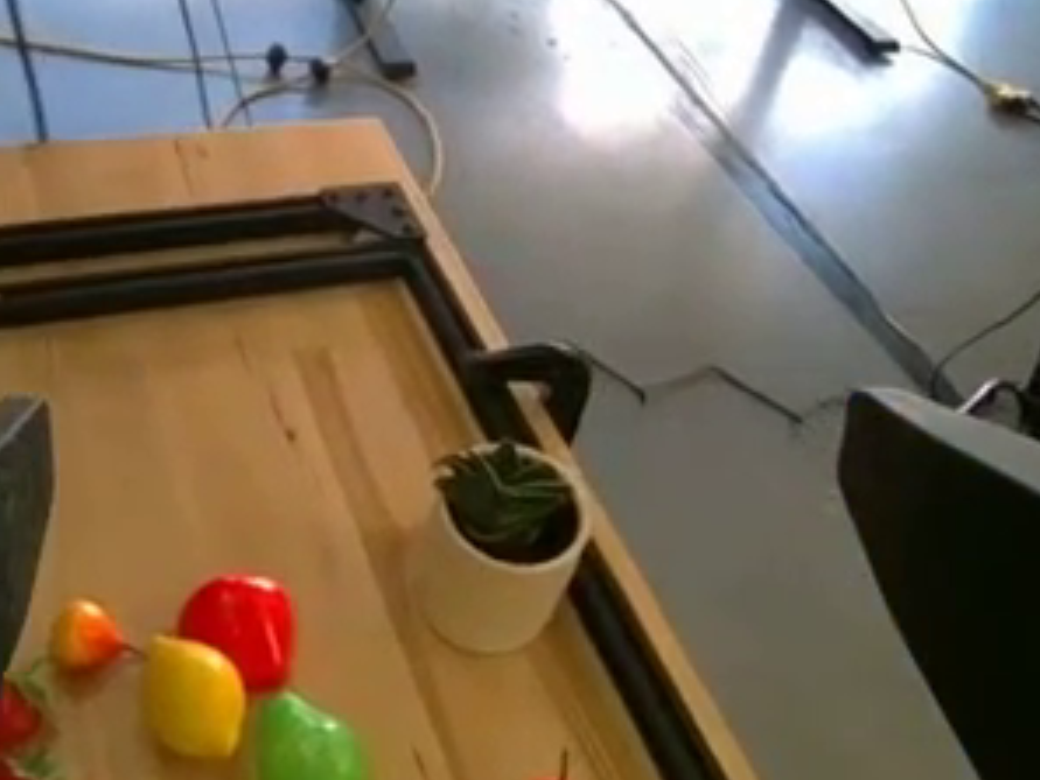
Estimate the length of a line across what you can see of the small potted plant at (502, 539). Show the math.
Real size ≈ 10.0 cm
Edges: (472, 648), (527, 449)
Size in the image = sqrt((527 - 472)^2 + (648 - 449)^2) = 206 px
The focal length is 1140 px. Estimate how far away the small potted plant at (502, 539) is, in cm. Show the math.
Distance = focal length * real size / size in the image = 1140 * 10.0 / 206 = 55.3 cm
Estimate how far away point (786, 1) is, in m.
3.232
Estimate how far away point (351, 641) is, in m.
0.556
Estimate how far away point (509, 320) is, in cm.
203.6
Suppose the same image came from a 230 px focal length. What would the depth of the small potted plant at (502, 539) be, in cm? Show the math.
Distance = focal length * real size / size in the image = 230 * 10.0 / 206 = 11.2 cm
